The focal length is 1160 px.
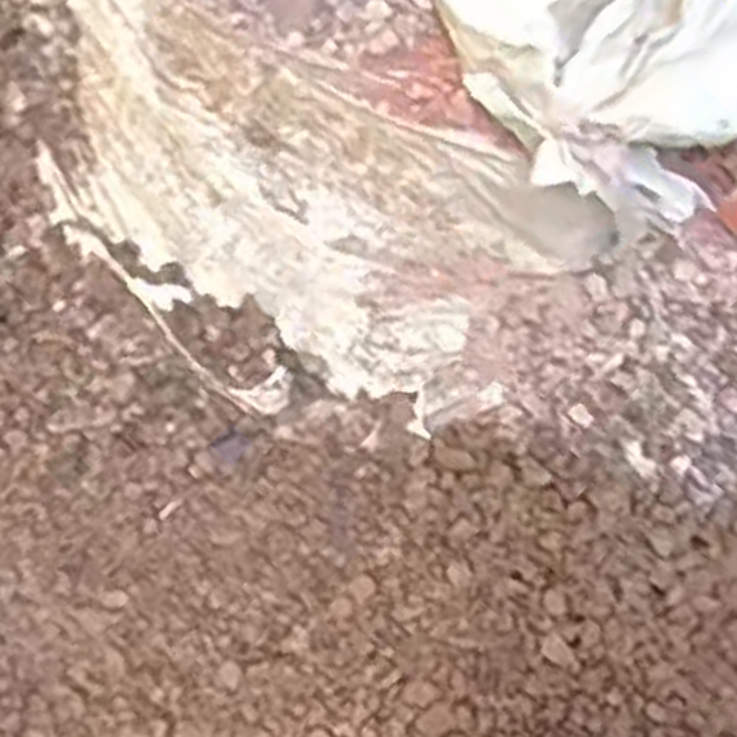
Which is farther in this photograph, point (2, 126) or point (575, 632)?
point (2, 126)

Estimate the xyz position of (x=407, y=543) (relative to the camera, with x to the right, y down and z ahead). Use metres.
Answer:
(0.049, 0.213, 1.416)

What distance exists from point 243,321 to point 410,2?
1.443 feet

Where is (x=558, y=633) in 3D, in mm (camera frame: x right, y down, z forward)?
(212, 295, 1277)

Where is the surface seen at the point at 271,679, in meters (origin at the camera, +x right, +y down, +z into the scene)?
(-0.113, 0.369, 1.403)

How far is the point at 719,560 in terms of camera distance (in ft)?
4.415

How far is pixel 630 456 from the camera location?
1.437 metres

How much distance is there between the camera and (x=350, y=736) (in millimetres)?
1357

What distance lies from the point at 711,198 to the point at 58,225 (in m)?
0.823

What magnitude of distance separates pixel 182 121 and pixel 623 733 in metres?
0.855

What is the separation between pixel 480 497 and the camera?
4.581 ft

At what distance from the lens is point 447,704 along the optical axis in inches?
52.44

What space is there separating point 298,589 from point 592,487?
14.91 inches

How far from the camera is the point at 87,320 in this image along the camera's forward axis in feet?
5.024

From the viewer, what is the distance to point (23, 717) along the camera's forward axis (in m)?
1.388

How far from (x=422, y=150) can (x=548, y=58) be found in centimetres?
19.8

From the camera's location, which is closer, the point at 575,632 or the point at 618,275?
the point at 575,632

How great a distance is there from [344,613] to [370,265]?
0.422m

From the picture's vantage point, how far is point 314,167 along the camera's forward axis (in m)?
1.408

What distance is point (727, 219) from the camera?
1367 millimetres
